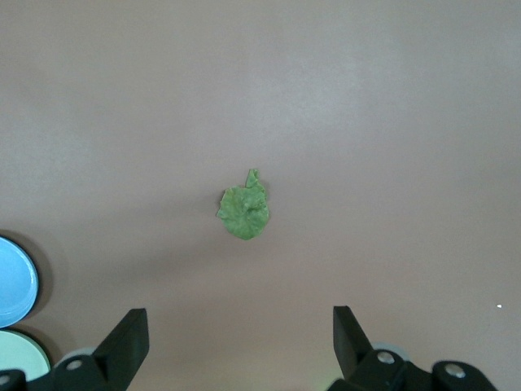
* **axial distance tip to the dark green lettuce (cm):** 44.9
